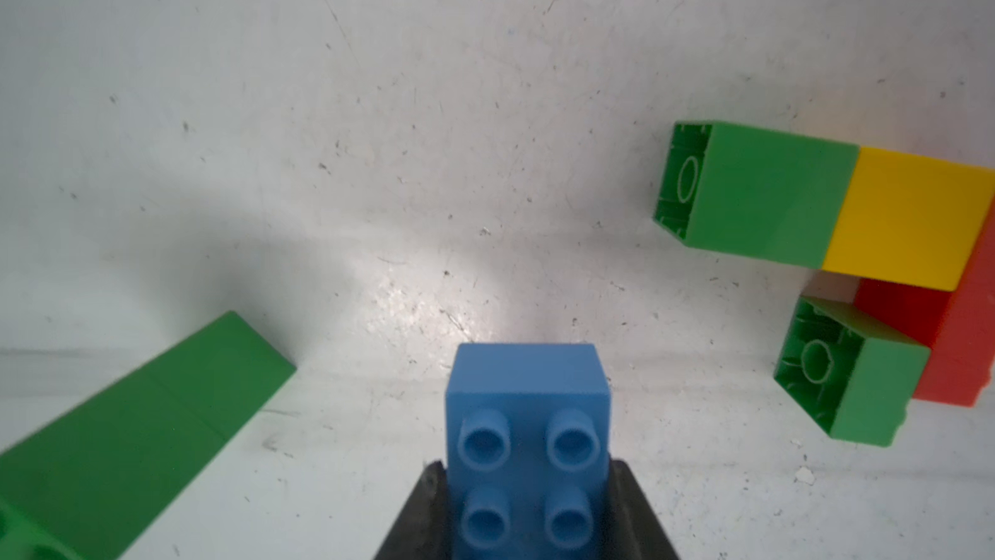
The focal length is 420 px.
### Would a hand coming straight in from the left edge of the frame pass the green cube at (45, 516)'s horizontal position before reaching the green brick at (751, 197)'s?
Yes.

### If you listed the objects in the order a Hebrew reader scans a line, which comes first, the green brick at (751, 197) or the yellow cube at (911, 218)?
The yellow cube.

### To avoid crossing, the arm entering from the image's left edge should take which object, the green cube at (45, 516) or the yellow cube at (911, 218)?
The green cube.

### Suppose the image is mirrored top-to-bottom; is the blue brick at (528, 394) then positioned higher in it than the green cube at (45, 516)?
No.

